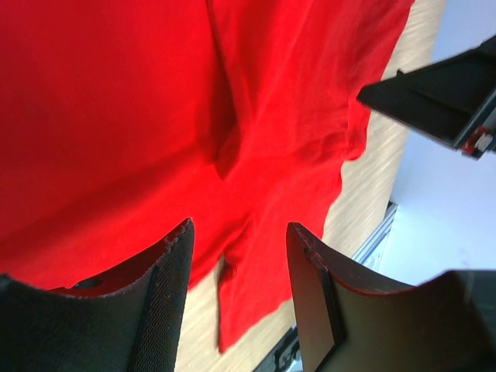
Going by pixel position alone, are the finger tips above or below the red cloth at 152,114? Below.
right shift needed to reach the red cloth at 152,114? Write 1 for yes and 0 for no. 0
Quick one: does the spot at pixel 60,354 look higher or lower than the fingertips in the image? Lower.
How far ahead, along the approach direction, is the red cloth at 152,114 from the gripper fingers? 3.8 cm.
